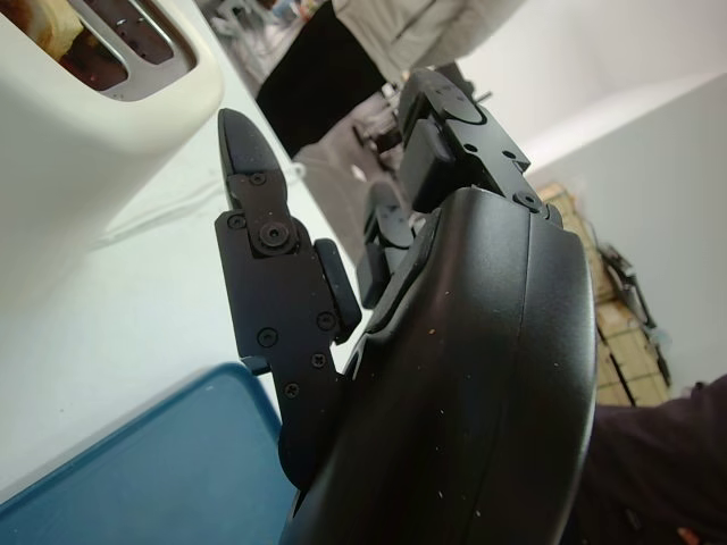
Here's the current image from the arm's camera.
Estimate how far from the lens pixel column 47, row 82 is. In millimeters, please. I'd say 94 millimeters.
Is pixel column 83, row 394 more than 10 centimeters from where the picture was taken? Yes.
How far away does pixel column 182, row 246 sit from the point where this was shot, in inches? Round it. Pixel column 182, row 246 sits about 13 inches away.
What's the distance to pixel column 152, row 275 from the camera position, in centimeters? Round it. Approximately 28 centimeters.
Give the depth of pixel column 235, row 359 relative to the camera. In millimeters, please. Looks like 310 millimeters.
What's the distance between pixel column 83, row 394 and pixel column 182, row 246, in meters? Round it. Around 0.15 meters.
